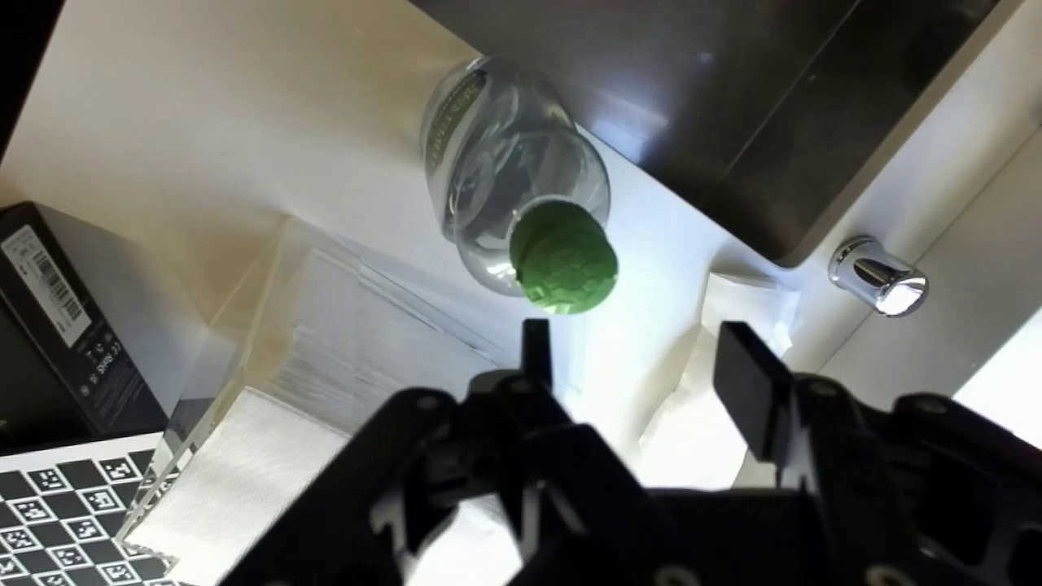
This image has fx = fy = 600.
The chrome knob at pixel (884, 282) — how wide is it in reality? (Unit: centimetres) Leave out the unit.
4

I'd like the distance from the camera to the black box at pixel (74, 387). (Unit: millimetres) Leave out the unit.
325

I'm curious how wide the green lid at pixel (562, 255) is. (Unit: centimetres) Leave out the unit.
3

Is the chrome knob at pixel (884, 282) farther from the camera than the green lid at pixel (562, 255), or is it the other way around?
chrome knob

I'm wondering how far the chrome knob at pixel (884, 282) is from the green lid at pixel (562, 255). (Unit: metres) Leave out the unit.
0.37

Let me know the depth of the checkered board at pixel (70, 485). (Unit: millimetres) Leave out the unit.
326

